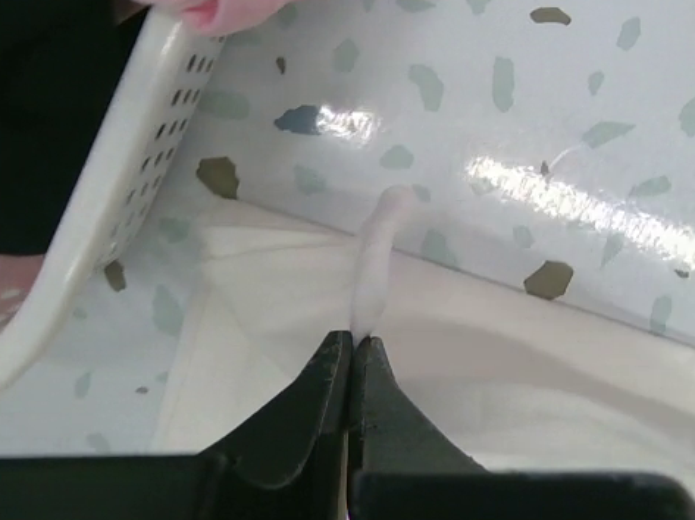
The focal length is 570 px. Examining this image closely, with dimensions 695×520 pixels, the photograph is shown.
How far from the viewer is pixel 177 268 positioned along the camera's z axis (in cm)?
23.0

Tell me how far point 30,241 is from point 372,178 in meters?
0.12

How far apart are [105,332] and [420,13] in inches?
6.89

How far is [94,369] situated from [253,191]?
0.10 m

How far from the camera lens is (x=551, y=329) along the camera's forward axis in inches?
8.27

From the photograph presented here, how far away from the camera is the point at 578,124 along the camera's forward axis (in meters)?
0.20

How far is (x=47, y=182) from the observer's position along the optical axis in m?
0.17

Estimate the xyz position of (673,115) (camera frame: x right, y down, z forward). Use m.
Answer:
(0.117, -0.052, 0.196)

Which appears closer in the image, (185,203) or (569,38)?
(569,38)

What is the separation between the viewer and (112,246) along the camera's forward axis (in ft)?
0.63

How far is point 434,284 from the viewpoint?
0.21 meters

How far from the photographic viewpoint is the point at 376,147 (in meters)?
0.21

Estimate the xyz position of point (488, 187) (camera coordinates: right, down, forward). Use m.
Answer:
(0.052, -0.027, 0.209)

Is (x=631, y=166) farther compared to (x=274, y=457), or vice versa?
(x=631, y=166)

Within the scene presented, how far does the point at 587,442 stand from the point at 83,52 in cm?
21.2

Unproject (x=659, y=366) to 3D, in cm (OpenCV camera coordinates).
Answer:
(11.7, 4.0, 20.6)

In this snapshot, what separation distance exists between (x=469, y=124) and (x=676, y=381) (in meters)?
0.12

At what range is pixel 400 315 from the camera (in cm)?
21.6

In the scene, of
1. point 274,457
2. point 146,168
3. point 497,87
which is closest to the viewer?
point 274,457

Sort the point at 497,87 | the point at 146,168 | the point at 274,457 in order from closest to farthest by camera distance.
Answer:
the point at 274,457, the point at 146,168, the point at 497,87

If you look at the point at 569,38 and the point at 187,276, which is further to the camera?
the point at 187,276

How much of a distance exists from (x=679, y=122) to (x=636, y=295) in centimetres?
6.5

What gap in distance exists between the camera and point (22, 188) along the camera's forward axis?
0.17m
